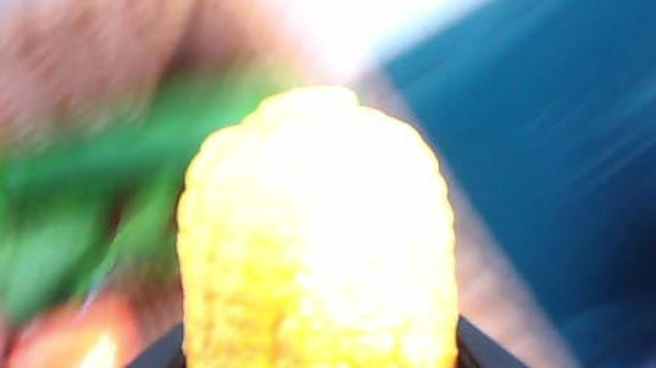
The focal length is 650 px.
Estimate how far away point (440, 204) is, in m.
0.103
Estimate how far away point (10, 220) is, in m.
0.231
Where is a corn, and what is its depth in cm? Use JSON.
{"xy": [315, 243], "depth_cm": 8.9}
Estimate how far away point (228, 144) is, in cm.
9.9
